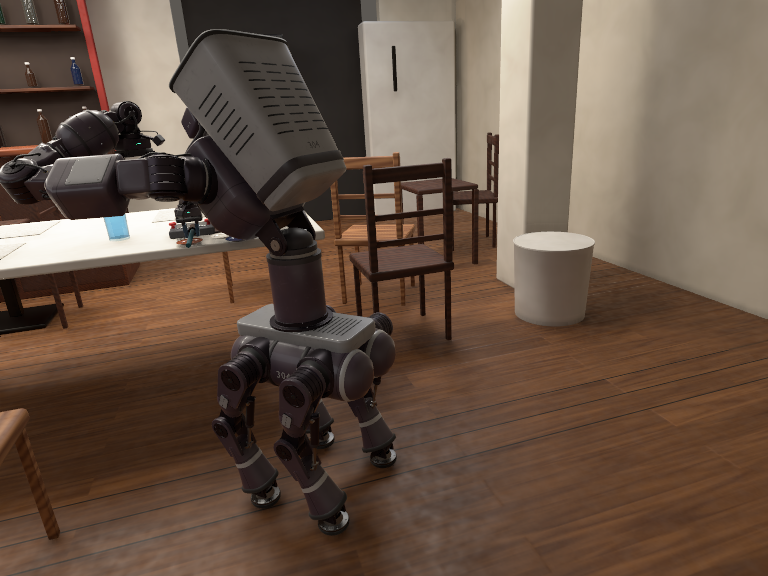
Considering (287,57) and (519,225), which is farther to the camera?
(519,225)

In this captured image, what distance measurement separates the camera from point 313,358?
4.590ft

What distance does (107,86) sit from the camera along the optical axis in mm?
4881

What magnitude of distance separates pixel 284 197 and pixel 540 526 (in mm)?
1214

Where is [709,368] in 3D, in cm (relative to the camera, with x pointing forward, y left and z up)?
(232.1, -150.0, -37.1)

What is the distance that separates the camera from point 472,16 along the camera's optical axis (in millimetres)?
5323

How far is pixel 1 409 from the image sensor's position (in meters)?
2.328

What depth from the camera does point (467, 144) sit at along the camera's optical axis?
586.4 cm

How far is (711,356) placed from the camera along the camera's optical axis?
242.6cm

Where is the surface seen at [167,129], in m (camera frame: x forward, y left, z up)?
(5.145, 2.211, 1.619)

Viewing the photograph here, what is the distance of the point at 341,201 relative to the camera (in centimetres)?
608.2

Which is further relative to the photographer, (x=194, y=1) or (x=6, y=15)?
(x=194, y=1)

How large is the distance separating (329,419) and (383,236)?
5.076ft

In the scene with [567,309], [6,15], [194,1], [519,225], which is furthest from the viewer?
[194,1]

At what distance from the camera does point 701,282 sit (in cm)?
314.8

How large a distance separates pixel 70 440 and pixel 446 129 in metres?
4.918

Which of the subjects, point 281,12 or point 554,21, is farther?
point 281,12

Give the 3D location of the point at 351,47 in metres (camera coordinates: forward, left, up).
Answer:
(5.596, 0.361, 2.672)

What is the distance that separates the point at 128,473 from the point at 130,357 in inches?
42.48

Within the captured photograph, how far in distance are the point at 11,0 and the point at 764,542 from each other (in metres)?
5.891

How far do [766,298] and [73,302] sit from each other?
4.497 metres

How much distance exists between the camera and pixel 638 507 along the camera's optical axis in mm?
1559

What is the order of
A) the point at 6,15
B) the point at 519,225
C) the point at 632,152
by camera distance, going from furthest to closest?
1. the point at 6,15
2. the point at 632,152
3. the point at 519,225
